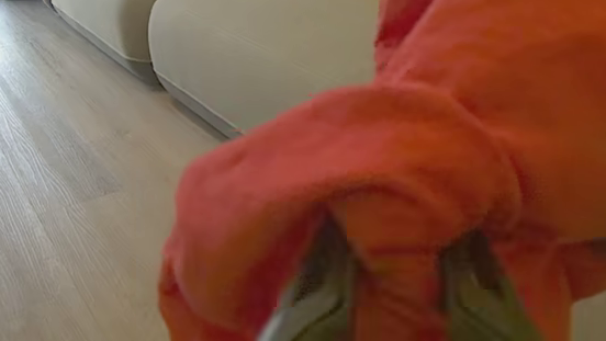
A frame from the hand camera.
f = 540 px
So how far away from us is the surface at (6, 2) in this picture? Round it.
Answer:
Estimated at 311 cm.
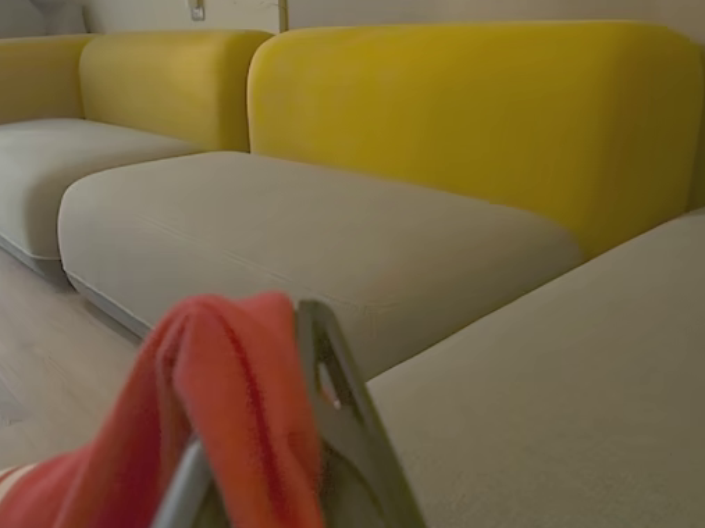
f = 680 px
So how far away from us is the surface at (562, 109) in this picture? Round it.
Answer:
Estimated at 124 cm.
